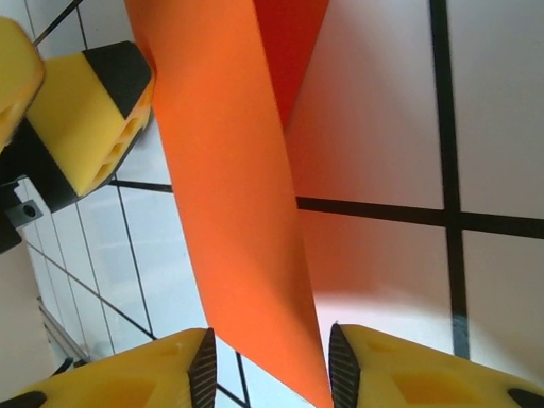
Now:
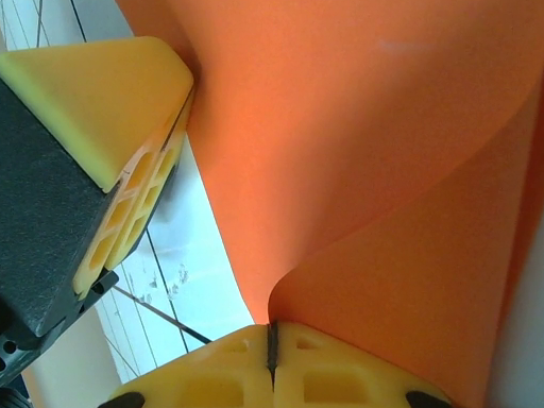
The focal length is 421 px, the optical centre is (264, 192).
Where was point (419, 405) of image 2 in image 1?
on the gripper
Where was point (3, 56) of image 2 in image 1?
out of view
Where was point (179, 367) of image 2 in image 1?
on the gripper
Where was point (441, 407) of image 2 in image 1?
on the gripper
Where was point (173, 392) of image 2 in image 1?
on the gripper
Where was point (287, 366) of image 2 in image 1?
on the gripper
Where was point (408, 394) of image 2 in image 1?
on the gripper
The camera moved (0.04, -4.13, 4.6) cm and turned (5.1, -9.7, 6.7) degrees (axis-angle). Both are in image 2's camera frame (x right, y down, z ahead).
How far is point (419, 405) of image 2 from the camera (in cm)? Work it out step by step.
Same point in image 1: it moves with the camera, so can't triangulate
Depth ≈ 6.0 cm
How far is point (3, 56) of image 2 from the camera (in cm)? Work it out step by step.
Same point in image 1: out of view, so can't triangulate
Depth ≈ 8.2 cm
